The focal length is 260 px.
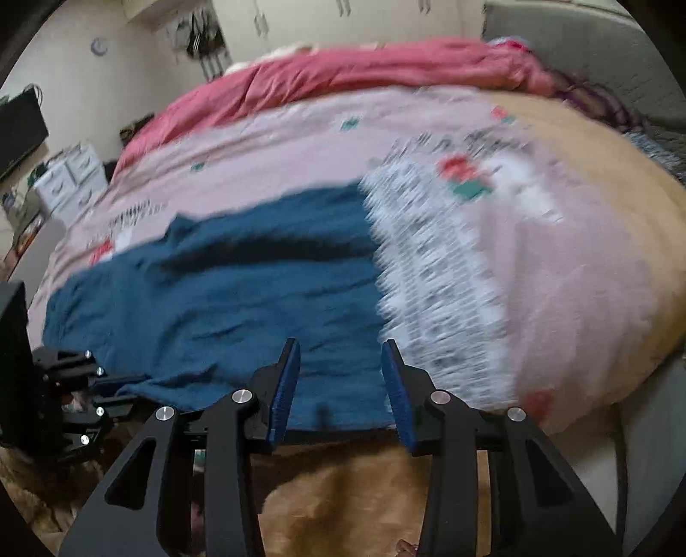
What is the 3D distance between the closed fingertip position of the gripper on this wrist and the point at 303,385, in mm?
40

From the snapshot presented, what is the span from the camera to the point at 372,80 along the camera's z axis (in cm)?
61.8

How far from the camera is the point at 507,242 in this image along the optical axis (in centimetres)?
16.9

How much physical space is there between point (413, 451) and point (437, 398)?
0.019m

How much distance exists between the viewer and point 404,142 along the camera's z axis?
1.022 ft

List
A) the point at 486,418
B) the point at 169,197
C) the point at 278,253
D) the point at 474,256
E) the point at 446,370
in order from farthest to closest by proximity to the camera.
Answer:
the point at 169,197, the point at 278,253, the point at 474,256, the point at 446,370, the point at 486,418

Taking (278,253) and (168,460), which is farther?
(278,253)

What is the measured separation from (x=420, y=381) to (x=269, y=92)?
0.926 meters

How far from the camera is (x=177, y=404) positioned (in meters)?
0.147

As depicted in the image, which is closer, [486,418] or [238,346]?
[486,418]

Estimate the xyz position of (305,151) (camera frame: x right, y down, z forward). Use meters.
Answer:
(-0.053, -0.196, 0.358)

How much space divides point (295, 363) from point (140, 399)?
150 millimetres

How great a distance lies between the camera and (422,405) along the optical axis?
0.246 feet

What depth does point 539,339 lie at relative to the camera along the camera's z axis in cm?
13.5

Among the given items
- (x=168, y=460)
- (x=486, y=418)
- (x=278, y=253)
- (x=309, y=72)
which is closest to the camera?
(x=168, y=460)

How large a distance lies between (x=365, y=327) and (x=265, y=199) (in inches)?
8.23

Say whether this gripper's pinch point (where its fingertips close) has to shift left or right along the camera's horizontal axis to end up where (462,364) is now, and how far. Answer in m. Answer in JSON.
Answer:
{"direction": "right", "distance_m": 0.066}

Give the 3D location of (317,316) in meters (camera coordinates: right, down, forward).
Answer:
(-0.016, 0.022, 0.168)

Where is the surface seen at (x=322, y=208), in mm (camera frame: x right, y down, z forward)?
(-16, -63, 219)

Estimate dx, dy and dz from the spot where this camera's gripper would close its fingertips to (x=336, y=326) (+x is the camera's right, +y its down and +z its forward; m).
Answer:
(-0.004, -0.008, 0.034)

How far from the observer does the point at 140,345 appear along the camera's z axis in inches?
6.93

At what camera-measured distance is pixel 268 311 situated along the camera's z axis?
175 mm

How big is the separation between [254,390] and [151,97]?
332.4 centimetres

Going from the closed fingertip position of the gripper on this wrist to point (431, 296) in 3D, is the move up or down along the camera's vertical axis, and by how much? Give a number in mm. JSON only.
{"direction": "up", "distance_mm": 27}

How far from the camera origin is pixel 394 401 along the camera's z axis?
8.8cm

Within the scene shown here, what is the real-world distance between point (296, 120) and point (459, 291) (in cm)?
47.7

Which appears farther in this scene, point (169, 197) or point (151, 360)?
point (169, 197)
